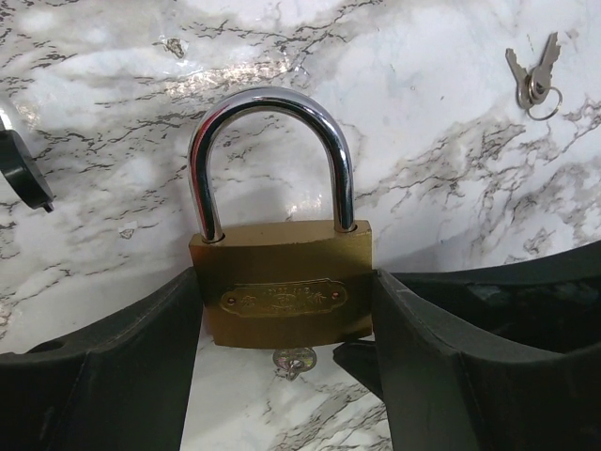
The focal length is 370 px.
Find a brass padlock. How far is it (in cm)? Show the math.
Location: (285, 284)
Endpoints: (198, 218), (353, 217)
Size in the image = sqrt((353 - 198)^2 + (218 - 217)^2) = 155 px
Physical size ≈ 5.4 cm
Depth = focal length * physical size / size in the image = 370 * 5.4 / 155 = 12.9 cm
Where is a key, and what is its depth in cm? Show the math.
Location: (520, 75)
Endpoints: (513, 50), (528, 108)
Size in the image = sqrt((528 - 513)^2 + (108 - 50)^2) = 60 px
Physical size ≈ 3.6 cm
Depth = focal length * physical size / size in the image = 370 * 3.6 / 60 = 22.2 cm
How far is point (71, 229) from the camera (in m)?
0.129
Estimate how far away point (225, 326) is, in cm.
14.4
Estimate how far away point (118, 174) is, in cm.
13.2
